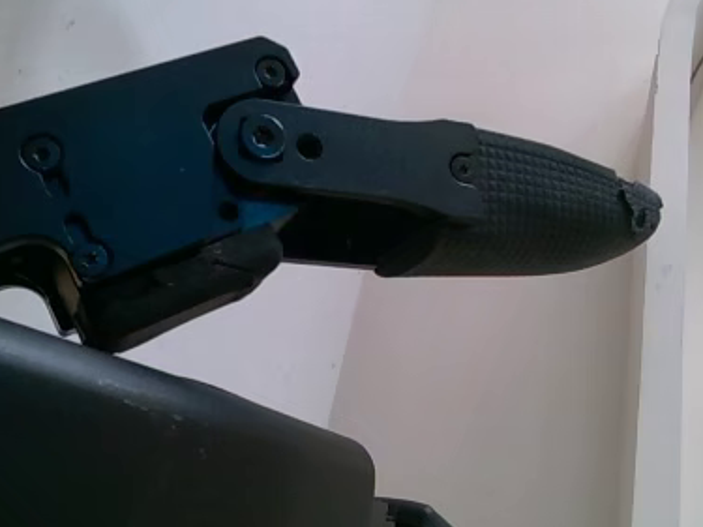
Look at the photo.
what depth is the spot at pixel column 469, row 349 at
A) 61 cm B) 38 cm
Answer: A) 61 cm
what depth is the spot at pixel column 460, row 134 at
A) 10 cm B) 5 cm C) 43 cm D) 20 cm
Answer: A) 10 cm
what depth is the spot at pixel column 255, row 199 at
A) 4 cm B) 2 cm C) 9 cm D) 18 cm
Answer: C) 9 cm
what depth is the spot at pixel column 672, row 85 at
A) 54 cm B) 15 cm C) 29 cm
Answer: A) 54 cm
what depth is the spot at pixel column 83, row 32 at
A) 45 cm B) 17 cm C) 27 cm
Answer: C) 27 cm
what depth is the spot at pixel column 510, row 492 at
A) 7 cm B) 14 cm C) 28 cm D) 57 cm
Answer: D) 57 cm
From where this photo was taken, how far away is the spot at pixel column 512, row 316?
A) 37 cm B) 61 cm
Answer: B) 61 cm
